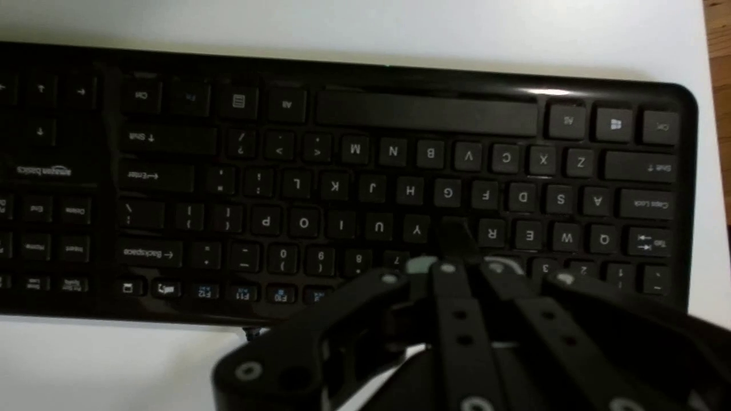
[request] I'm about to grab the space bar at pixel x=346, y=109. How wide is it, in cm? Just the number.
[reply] 1.6
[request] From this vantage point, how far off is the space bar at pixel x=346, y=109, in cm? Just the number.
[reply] 20.7
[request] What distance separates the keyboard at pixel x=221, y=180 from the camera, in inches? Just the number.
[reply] 8.2
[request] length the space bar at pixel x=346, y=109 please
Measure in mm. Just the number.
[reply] 109
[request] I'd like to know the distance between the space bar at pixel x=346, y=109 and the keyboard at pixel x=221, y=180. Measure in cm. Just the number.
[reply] 7.1
